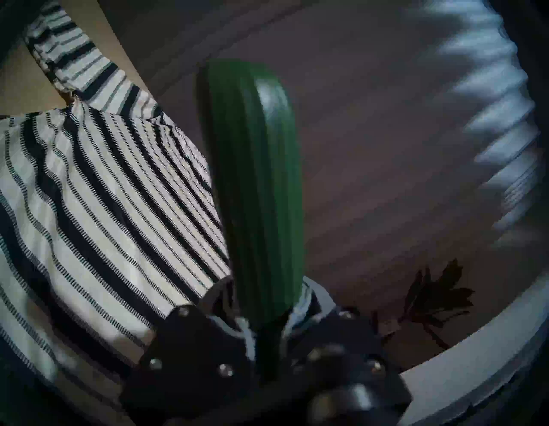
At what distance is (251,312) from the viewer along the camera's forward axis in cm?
8.1

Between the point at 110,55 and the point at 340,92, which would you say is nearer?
the point at 110,55

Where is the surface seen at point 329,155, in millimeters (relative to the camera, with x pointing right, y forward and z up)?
(288, 1017, 280)

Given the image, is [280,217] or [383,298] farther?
[383,298]

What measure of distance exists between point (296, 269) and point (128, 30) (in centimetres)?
125.9

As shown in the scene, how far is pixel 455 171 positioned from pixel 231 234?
1.479 m

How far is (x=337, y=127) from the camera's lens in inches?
38.06

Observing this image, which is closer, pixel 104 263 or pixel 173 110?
pixel 104 263

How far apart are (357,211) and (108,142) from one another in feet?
3.711

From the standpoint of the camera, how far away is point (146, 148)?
288 mm

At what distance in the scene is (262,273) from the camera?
0.241 feet

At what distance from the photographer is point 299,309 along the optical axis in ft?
0.280

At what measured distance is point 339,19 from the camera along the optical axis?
774 mm

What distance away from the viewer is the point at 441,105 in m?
0.924

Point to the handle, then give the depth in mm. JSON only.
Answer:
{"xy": [99, 75], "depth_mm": 242}

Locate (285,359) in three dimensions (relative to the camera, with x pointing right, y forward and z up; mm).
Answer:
(5, 60, -45)

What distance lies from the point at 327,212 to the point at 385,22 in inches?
38.72

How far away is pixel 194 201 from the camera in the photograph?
0.348 m
